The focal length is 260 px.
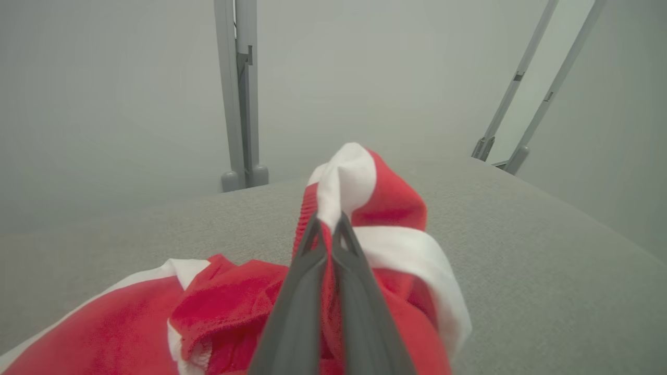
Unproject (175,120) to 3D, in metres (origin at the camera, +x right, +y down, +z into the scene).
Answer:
(-0.300, -0.147, 0.477)

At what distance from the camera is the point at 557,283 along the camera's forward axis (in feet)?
0.855

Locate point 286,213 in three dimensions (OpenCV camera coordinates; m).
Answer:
(-0.056, 0.019, 0.301)

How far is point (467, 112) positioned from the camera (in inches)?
35.93

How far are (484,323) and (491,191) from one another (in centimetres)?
26.9

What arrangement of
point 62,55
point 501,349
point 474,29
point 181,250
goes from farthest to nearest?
point 474,29, point 62,55, point 181,250, point 501,349

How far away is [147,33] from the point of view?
38.8cm

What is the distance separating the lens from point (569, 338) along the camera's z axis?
21.0 cm

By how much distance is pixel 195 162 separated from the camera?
1.775 feet

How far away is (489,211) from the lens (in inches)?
14.06

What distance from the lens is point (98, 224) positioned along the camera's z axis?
25.6 cm

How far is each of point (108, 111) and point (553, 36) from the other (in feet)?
4.111

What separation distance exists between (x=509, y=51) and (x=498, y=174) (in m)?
0.627

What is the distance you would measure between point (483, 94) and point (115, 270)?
108.1 centimetres

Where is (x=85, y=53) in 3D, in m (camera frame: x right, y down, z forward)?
(-0.375, -0.216, 0.362)

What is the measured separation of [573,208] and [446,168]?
21.7 cm

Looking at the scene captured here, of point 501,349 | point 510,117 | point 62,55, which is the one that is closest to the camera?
point 501,349

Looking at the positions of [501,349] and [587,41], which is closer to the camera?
[501,349]

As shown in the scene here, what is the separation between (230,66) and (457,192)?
0.464 m

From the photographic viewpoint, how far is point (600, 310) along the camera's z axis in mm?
240

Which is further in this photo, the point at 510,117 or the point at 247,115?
the point at 510,117

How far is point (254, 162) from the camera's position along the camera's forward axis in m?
0.625

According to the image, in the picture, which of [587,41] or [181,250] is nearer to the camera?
[181,250]
